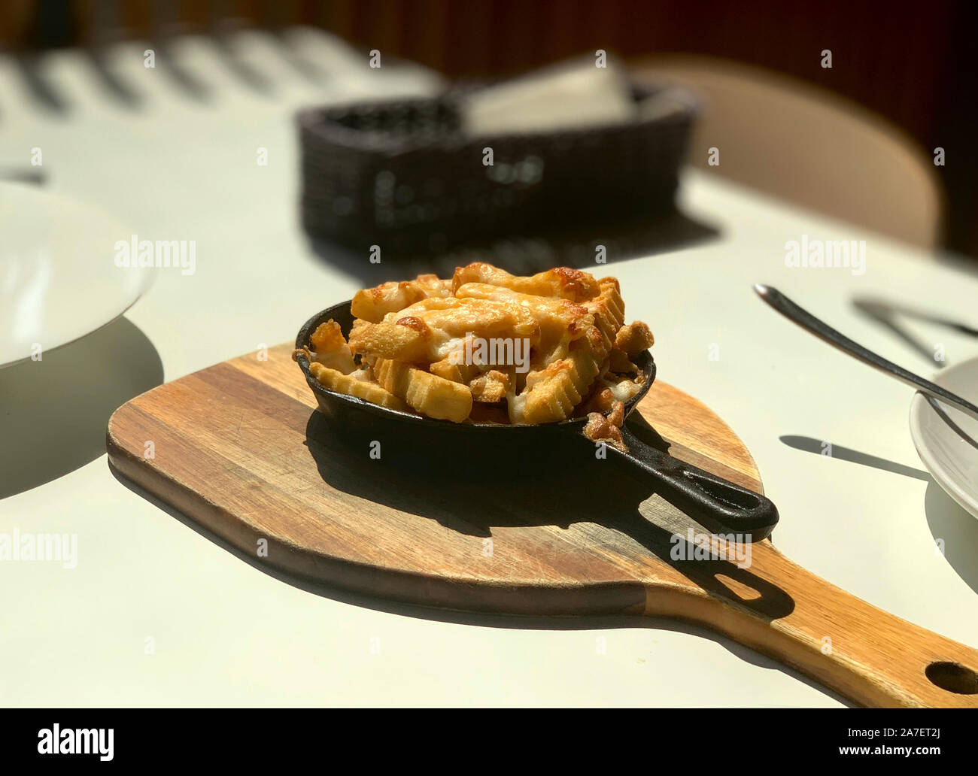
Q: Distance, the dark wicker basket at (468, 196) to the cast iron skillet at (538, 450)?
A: 18.3 inches
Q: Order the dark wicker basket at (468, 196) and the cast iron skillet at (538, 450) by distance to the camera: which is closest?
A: the cast iron skillet
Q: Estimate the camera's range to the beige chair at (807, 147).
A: 55.0 inches
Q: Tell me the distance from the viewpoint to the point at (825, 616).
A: 25.3 inches
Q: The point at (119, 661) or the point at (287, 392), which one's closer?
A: the point at (119, 661)
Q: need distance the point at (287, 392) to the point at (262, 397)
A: 0.5 inches
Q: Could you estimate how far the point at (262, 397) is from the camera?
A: 30.4 inches
